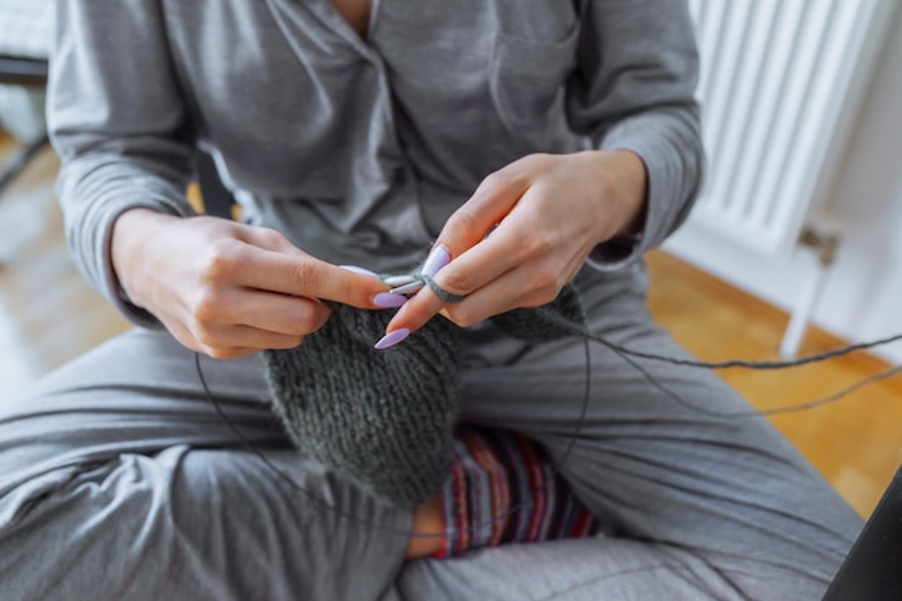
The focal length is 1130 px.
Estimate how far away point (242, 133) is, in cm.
65.6
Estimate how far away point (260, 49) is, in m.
0.624
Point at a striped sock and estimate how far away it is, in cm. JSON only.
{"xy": [506, 495], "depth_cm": 66.5}
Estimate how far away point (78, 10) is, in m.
0.625
